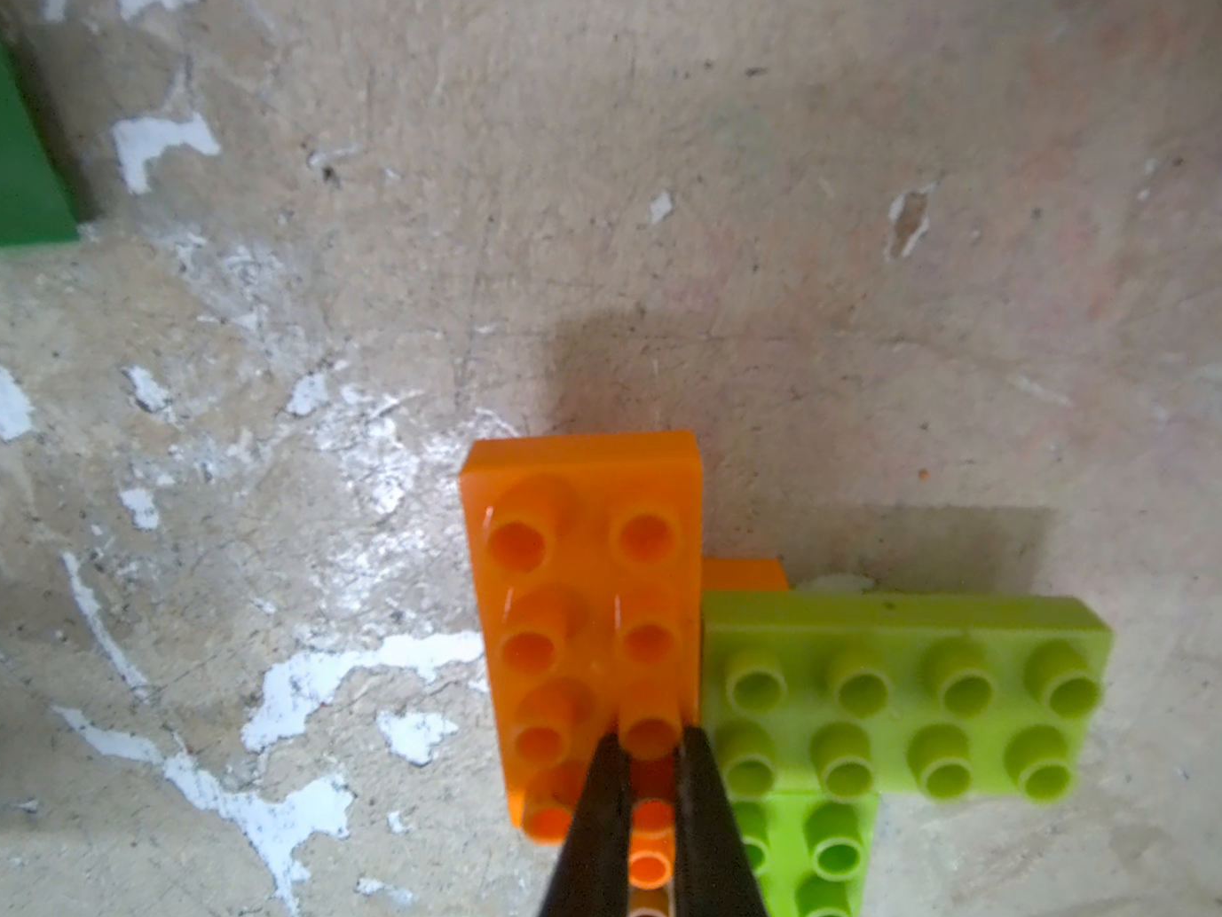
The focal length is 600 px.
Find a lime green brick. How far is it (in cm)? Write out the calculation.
Location: (940, 696)
Edge pixels: (702, 693), (1100, 700)
Size in pixels = √((1100 - 702)² + (700 - 693)²) = 398 px
Physical size ≈ 6.2 cm
Depth = focal length × physical size / size in pixels = 600 × 6.2 / 398 = 9.3 cm
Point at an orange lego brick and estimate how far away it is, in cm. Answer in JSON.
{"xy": [579, 507], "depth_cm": 8.1}
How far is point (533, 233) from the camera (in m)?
0.09
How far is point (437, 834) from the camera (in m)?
0.13
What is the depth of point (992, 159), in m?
0.09
